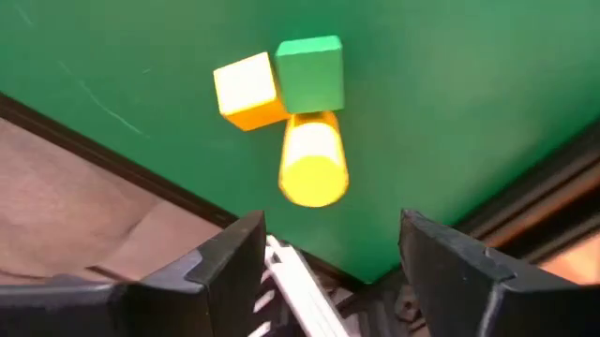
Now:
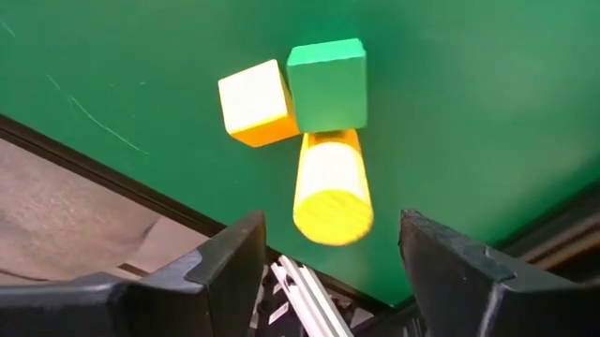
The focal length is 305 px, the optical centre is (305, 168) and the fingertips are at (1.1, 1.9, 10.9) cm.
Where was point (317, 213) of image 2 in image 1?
[300, 177]
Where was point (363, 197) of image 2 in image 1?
[340, 162]
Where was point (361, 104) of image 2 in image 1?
[338, 89]
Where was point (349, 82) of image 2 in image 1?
[328, 70]
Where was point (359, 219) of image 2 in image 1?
[336, 183]
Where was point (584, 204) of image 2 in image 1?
[529, 179]
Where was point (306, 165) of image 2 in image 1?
[292, 140]
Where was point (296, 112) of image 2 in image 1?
[284, 95]
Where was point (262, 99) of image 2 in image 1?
[254, 85]
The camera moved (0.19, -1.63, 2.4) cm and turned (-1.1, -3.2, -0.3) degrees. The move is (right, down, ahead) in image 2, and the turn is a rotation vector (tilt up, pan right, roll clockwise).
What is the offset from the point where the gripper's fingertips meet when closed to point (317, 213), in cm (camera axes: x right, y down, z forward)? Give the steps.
In image 1: (300, 177)
Lens distortion: small
Without the rotation = (300, 177) rotated by (1.1, 3.2, 0.3) degrees = (317, 171)
Disparity in y = 171 - 213 = -42 px
Pixels from centre = 171 - 168 = 3 px
Depth = (focal length * move down - pixels from centre * move ahead) / disparity = (305 * (-1.63) - 3 * 2.4) / (-42) = (-497.15 - 7.2) / (-42) = -504.35 / (-42) = 12.0 cm
Right of the camera = (x - centre x) * depth / focal length = (317 - 305) * 12.0 / 305 = 0.5 cm
Down from the camera = (y - centre y) * depth / focal length = (213 - 168) * 12.0 / 305 = 1.8 cm
From the fingertips = (right, down, depth) - fingertips = (0.5, 1.8, 12.0) - (1.1, 1.9, 10.9) = (-0.6, -0.1, 1.1) cm
Between the fingers? maybe
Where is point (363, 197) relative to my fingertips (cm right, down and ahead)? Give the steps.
In image 1: (340, 162)
Lens distortion: small
Without the rotation = (340, 162) rotated by (1.1, 3.2, 0.3) degrees = (357, 156)
Disparity in y = 156 - 197 = -41 px
Pixels from centre = 156 - 168 = -12 px
Depth = (focal length * move down - pixels from centre * move ahead) / disparity = (305 * (-1.63) - (-12) * 2.4) / (-41) = (-497.15 - (-28.8)) / (-41) = -468.35 / (-41) = 11.4 cm
Right of the camera = (x - centre x) * depth / focal length = (363 - 305) * 11.4 / 305 = 2.2 cm
Down from the camera = (y - centre y) * depth / focal length = (197 - 168) * 11.4 / 305 = 1.1 cm
From the fingertips = (right, down, depth) - fingertips = (2.2, 1.1, 11.4) - (1.1, 1.9, 10.9) = (1.1, -0.8, 0.5) cm
Between the fingers? maybe
